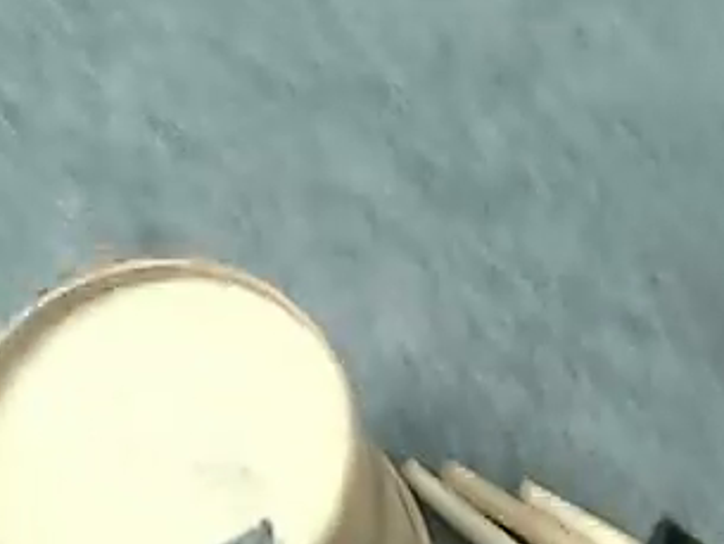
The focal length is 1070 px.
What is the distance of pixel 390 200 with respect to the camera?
0.232 meters

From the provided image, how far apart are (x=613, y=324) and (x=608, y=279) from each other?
10 millimetres

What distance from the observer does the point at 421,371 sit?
0.707 feet

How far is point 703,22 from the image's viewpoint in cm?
24.8

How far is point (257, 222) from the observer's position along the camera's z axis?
23.1cm

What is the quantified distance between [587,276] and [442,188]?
0.119 feet

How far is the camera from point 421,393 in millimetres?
214

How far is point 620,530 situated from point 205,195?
0.365 ft

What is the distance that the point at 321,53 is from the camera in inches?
9.79

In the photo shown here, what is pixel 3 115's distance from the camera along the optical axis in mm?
245

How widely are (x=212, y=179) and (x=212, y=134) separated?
0.037ft

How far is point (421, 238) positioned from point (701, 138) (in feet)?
0.213

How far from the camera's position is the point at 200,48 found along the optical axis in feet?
0.822

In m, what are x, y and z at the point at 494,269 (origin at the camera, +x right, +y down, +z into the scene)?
(0.028, 0.000, 0.224)

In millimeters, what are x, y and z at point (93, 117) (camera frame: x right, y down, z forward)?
(-60, -34, 244)

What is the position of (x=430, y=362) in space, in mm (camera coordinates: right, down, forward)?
(14, 18, 216)

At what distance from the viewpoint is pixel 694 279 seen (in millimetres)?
221
